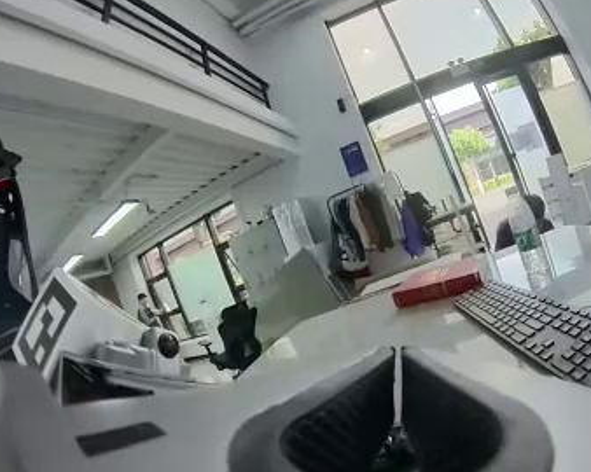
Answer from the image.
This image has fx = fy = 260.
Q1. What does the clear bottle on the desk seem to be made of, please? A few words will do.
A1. Clear plastic

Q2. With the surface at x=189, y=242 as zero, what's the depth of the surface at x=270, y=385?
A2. about -4.39 m

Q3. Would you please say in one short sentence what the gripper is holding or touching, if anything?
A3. The gripper does not appear to be holding anything.

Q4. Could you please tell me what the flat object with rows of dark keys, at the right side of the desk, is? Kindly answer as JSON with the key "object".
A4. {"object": "keyboard"}

